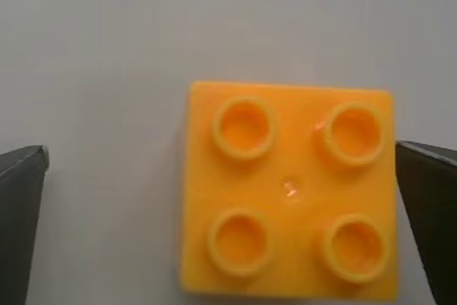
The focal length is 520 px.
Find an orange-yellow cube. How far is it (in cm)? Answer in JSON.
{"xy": [289, 210], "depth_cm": 8.4}
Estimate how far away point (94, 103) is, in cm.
11.7
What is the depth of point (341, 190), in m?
0.084
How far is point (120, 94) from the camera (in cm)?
11.7
